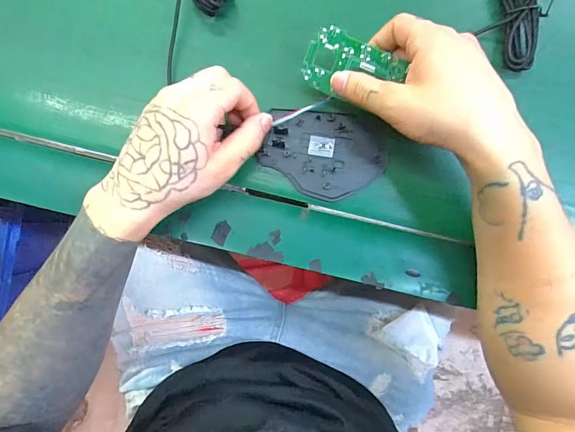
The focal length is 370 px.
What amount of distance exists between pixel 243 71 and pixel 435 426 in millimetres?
1149

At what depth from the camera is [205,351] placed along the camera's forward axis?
0.45 meters

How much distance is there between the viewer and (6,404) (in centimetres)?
25.7

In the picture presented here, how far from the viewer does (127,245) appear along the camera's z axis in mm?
260

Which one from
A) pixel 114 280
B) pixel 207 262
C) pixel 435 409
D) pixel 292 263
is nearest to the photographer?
pixel 114 280

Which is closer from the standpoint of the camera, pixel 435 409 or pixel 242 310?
pixel 242 310

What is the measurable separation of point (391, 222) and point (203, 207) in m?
0.17

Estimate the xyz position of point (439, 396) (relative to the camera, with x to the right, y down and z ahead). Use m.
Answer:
(0.444, 0.524, 1.074)

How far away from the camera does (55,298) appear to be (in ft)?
0.85

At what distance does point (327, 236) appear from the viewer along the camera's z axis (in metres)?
0.31

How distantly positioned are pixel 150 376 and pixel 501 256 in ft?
1.32

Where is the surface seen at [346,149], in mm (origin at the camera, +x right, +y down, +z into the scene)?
(51, -57, 316)

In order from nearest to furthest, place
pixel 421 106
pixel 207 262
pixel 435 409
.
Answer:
pixel 421 106, pixel 207 262, pixel 435 409

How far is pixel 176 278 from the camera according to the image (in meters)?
0.49

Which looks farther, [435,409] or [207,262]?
[435,409]

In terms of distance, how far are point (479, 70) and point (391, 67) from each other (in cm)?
6.5

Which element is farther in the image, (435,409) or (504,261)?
(435,409)

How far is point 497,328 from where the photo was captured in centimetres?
27.1

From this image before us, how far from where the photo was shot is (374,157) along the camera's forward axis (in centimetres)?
31.5

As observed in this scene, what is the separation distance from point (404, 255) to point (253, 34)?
23.5cm

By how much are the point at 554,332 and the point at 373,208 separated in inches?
6.00

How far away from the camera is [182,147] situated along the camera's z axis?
0.24 metres

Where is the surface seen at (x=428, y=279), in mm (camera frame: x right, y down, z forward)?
(119, 54, 312)
